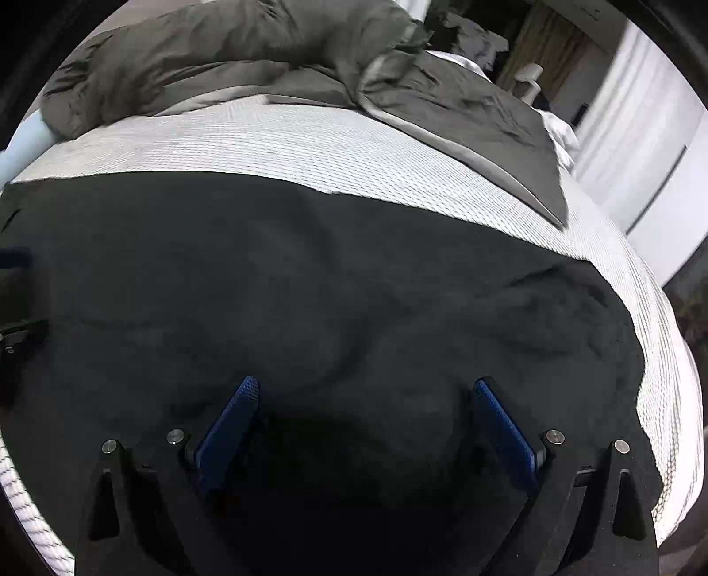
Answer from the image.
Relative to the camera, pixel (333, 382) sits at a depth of 5 inches.
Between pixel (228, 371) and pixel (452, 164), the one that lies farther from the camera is pixel (452, 164).
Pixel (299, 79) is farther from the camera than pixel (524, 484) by 15 inches.
